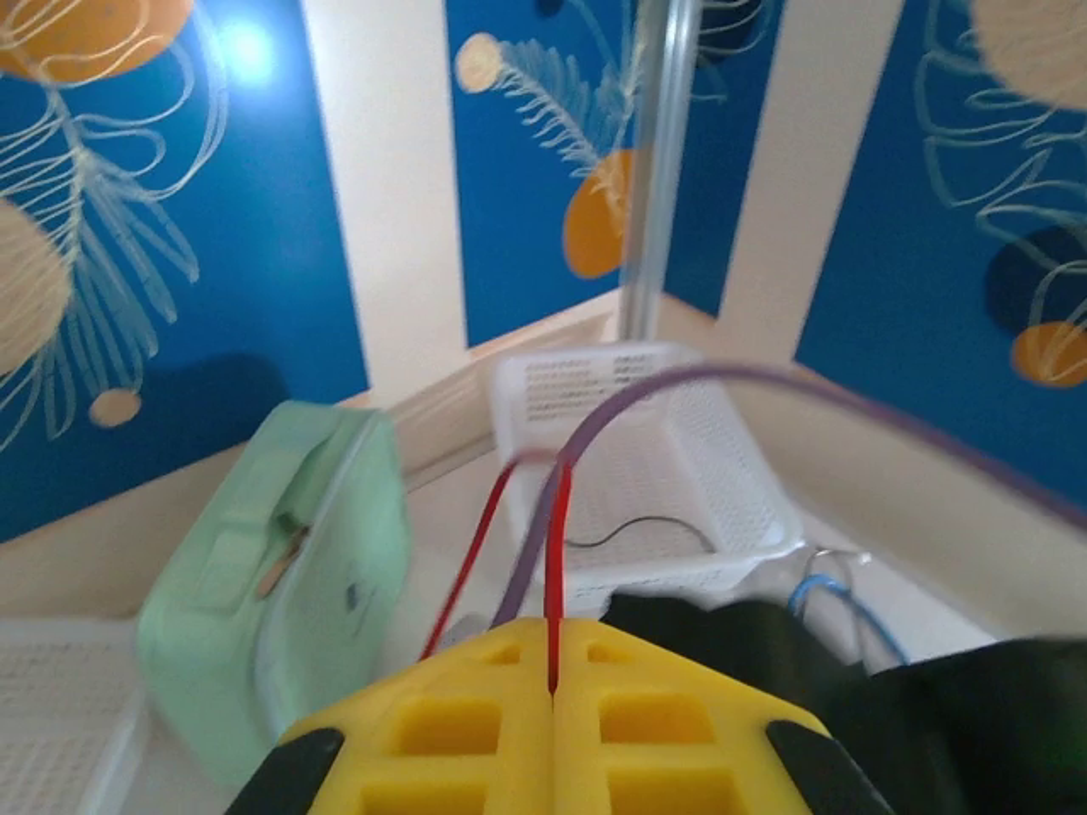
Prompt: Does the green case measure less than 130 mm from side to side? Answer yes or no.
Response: No.

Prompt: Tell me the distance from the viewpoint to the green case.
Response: Approx. 389 mm.

